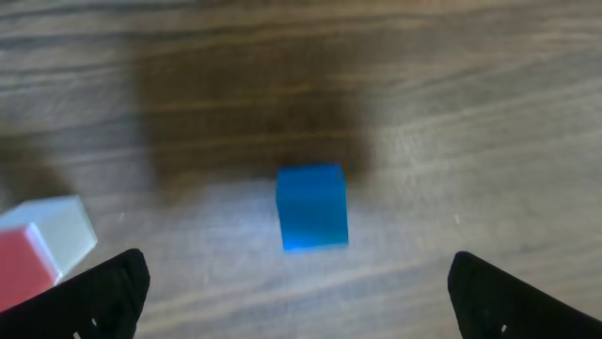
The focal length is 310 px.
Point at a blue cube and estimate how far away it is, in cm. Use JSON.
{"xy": [312, 207], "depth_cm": 11.4}
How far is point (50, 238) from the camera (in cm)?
12.3
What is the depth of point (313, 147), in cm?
13.3
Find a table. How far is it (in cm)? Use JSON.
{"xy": [470, 112], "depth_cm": 12.9}
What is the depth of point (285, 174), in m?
0.13
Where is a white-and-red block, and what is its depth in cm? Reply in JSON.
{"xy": [39, 250], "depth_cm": 11.7}
